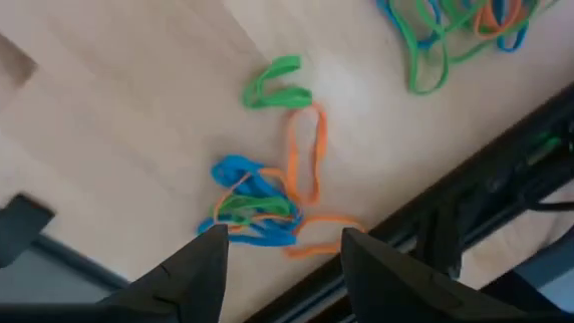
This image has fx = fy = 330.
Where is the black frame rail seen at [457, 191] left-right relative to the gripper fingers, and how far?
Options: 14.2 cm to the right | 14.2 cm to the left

14.2 cm to the right

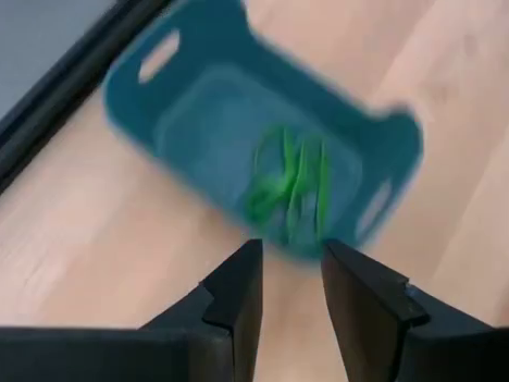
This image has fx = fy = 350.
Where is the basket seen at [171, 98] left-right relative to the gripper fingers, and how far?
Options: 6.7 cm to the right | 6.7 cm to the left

6.7 cm to the left

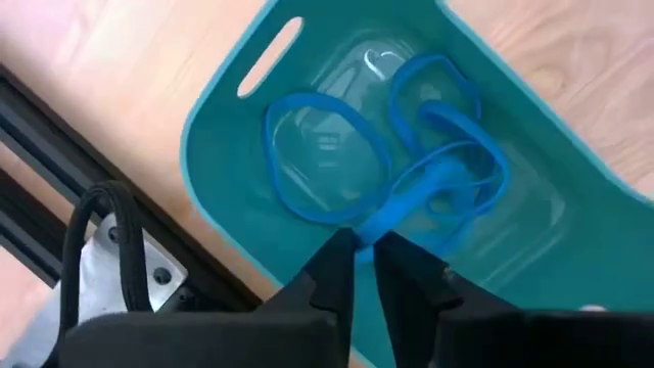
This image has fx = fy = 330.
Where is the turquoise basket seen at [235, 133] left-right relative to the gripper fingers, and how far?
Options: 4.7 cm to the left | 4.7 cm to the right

4.7 cm to the left

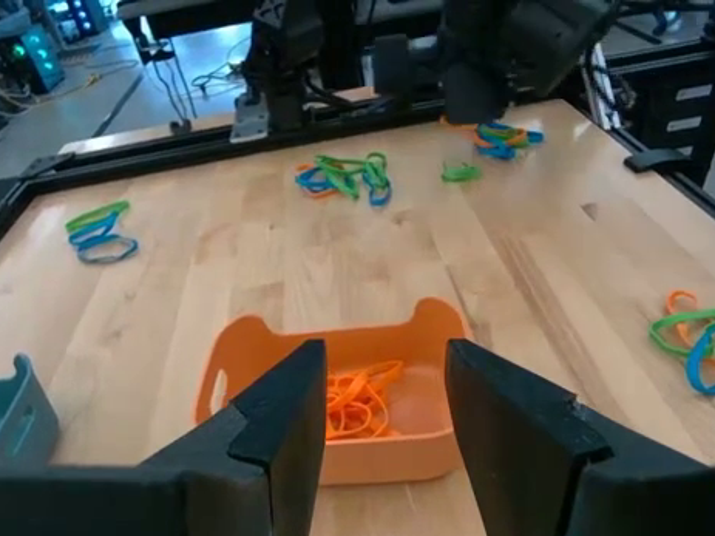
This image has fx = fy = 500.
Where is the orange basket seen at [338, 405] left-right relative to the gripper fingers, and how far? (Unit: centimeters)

1.3 cm to the left

